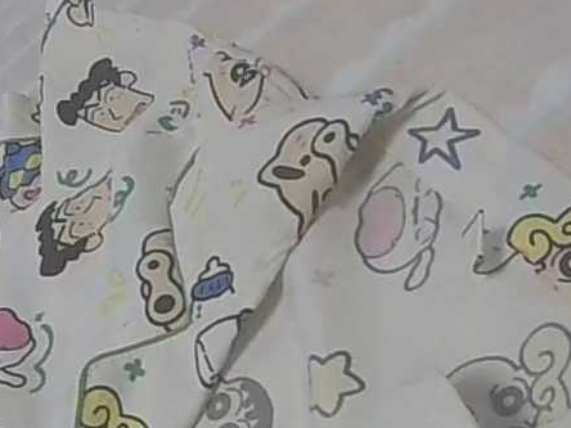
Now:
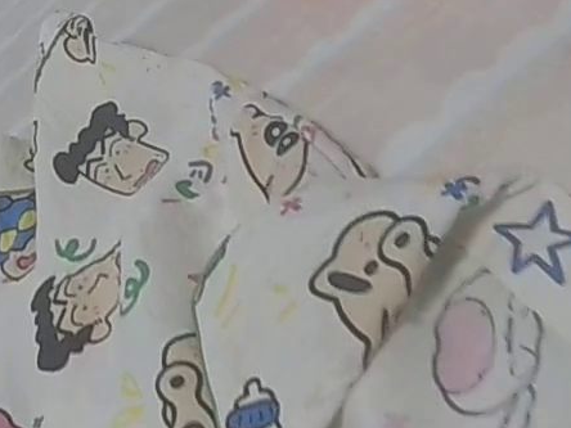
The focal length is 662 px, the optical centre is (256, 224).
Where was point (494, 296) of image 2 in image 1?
[405, 182]
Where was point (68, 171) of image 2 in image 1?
[69, 115]
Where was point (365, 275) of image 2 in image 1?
[301, 166]
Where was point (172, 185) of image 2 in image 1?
[156, 121]
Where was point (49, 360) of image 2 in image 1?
[49, 267]
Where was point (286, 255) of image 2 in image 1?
[240, 158]
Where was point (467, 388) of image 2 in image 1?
[382, 253]
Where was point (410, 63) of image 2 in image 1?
[354, 15]
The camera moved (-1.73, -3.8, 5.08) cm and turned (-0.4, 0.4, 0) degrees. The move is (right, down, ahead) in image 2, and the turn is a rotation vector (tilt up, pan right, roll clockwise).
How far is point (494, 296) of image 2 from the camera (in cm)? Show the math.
In image 1: (405, 182)
Lens distortion: too large to triangulate
Depth by eye ≈ 18.8 cm
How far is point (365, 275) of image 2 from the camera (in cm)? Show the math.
In image 1: (301, 166)
Lens distortion: small
With the camera's turn undone = (301, 166) rotated by (0.4, -0.4, 0) degrees = (296, 161)
Parallax in y = 161 − 275 = -114 px
Pixels from centre = 161 − 224 = -63 px
Depth = (focal length × move down − pixels from centre × move ahead) ÷ parallax = (662 × (-3.8) − (-63) × 5.08) ÷ (-114) = (-2515.6 − (-320.04)) ÷ (-114) = -2195.56 ÷ (-114) = 19.3 cm
